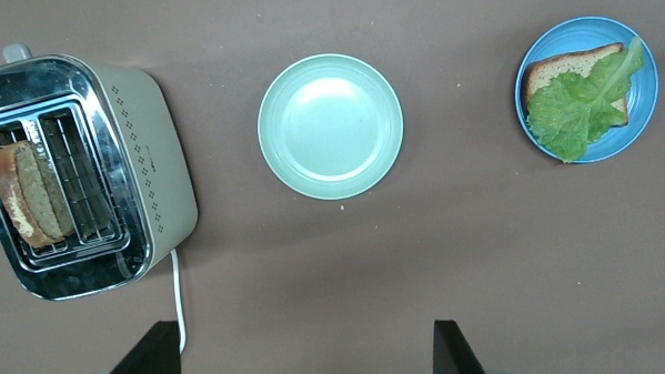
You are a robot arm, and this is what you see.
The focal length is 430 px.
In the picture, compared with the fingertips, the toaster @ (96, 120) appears higher.
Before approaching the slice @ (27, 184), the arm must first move 280 millimeters left and 24 millimeters up.
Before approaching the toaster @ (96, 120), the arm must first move 229 millimeters left and 85 millimeters up.
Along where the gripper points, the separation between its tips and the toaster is 271 millimeters.
